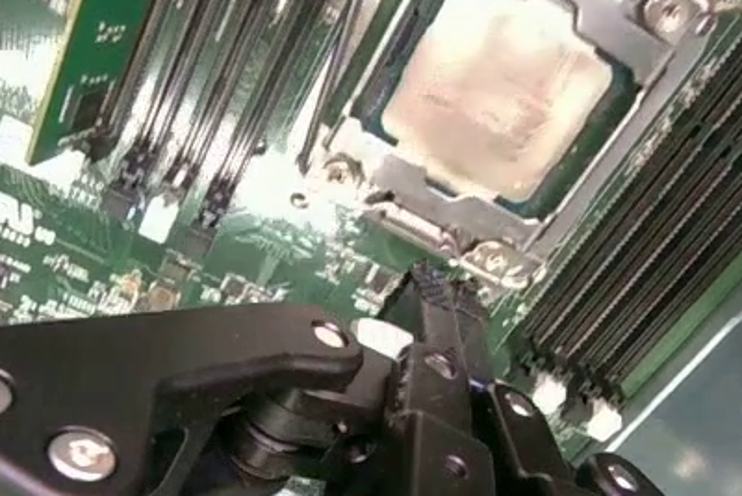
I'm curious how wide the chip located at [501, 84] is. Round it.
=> roughly 0.04 m
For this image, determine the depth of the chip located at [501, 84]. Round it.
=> The depth is 0.17 m.
